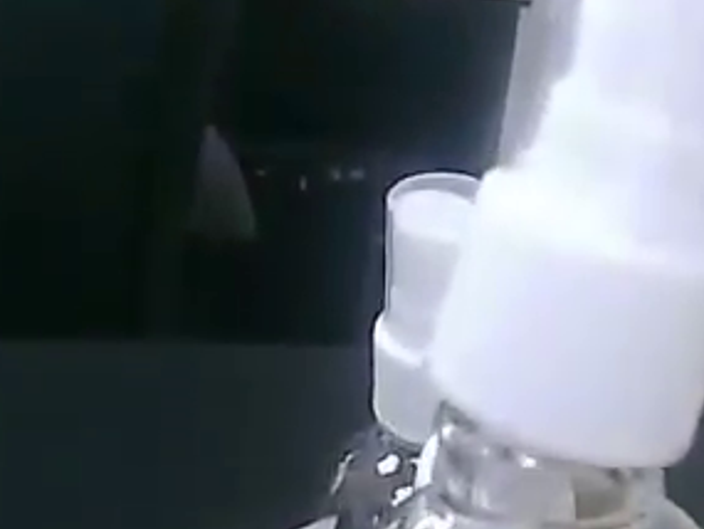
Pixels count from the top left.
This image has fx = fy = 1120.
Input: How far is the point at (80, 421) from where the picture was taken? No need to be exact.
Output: 41 centimetres
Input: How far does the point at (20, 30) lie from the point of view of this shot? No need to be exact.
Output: 60 centimetres
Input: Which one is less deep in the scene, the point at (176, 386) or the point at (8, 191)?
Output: The point at (176, 386)
